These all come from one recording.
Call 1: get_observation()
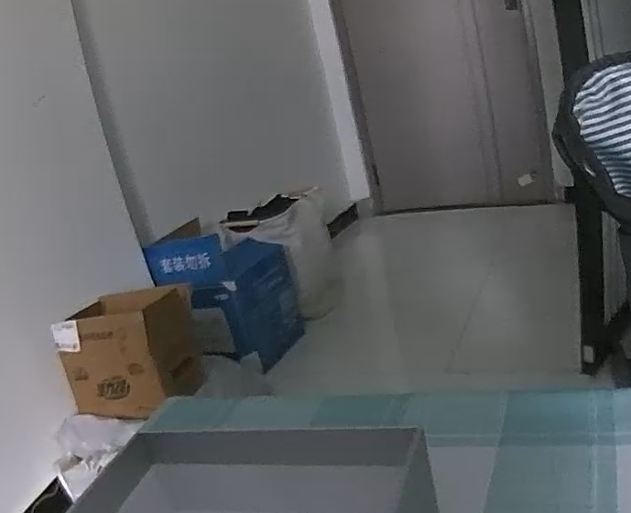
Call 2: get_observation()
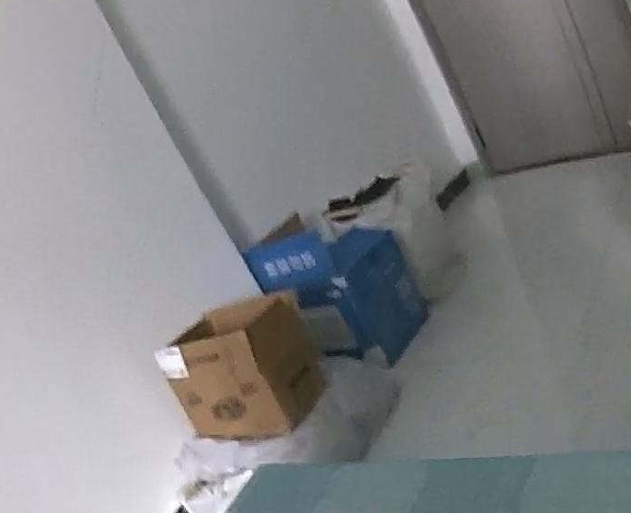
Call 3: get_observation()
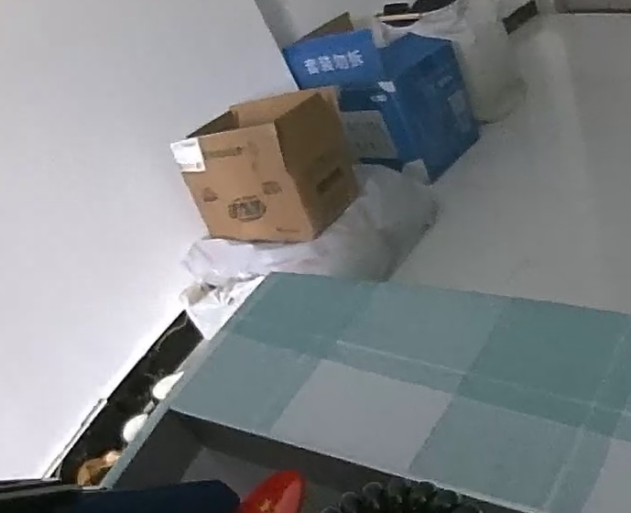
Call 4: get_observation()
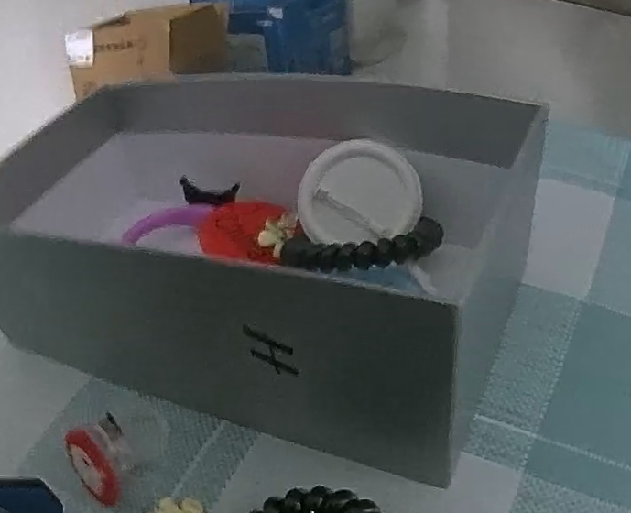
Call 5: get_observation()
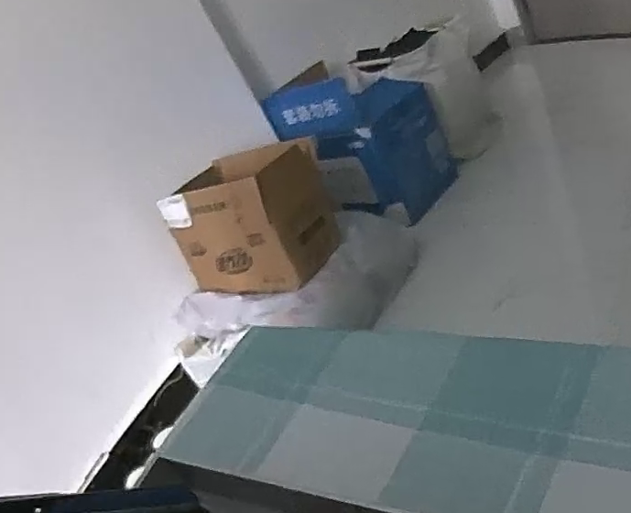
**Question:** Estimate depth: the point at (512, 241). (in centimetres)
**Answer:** 106 cm.

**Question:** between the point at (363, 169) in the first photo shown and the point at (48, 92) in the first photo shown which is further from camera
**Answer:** The point at (363, 169) in the first photo shown.

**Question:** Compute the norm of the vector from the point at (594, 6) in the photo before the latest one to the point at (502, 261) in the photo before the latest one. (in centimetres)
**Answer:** 239 cm.

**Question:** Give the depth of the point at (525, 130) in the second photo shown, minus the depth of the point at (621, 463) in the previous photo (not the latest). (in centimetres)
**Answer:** 217 cm.

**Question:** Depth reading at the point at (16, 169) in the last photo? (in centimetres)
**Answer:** 91 cm.

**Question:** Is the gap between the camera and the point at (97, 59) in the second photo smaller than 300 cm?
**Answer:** Yes.

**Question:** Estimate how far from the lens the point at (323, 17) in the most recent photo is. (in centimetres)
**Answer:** 147 cm.

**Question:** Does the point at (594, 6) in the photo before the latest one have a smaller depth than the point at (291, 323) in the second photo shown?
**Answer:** No.

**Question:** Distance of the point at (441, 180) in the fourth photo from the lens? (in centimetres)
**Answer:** 18 cm.

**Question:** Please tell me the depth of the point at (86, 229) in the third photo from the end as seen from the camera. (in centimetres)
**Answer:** 98 cm.

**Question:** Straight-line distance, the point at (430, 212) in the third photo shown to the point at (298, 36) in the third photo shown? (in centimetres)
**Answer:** 56 cm.

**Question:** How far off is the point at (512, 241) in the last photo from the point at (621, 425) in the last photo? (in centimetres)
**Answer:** 91 cm.

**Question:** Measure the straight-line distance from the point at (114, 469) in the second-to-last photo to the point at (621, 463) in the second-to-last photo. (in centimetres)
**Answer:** 14 cm.

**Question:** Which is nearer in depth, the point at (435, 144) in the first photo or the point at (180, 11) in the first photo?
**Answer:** The point at (180, 11) in the first photo.

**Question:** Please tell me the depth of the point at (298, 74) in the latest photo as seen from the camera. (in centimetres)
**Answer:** 141 cm.

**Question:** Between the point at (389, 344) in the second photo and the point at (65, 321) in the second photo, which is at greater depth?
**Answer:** The point at (389, 344) in the second photo.

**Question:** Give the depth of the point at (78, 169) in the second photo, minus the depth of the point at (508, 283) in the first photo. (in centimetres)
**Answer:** -47 cm.

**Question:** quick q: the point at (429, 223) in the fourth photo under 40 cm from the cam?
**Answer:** Yes.

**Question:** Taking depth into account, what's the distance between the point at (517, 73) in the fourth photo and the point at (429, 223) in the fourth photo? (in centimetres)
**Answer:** 139 cm.

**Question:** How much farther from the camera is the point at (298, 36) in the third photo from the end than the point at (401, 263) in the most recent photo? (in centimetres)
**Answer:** 19 cm.

